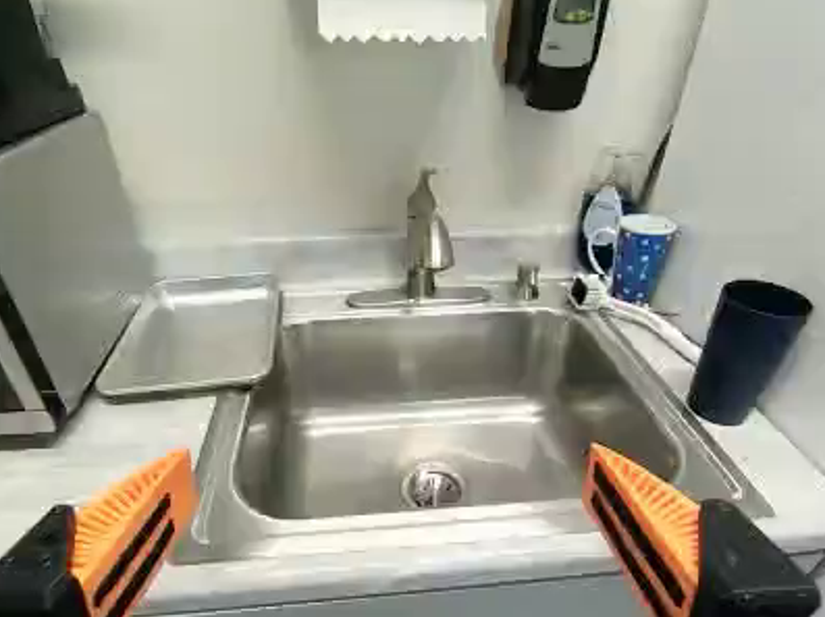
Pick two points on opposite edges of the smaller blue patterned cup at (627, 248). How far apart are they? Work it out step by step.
Actual size ≈ 13.5 cm
Opposite edges: (611, 293), (640, 215)
Apparent size = √((640 − 611)² + (293 − 215)²) = 83 px
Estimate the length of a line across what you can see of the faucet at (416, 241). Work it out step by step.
Actual size ≈ 19.8 cm
Opposite edges: (415, 188), (418, 304)
Apparent size = √((418 − 415)² + (304 − 188)²) = 116 px
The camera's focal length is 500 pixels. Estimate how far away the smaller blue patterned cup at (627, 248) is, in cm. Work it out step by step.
Distance = focal length × actual size ÷ apparent size = 500 × 13.5 ÷ 83 = 81.3 cm
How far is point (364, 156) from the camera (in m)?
0.854
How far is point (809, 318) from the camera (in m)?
0.575
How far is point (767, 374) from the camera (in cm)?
58.6
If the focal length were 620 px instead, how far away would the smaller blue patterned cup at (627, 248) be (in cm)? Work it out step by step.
Distance = focal length × actual size ÷ apparent size = 620 × 13.5 ÷ 83 = 100.8 cm
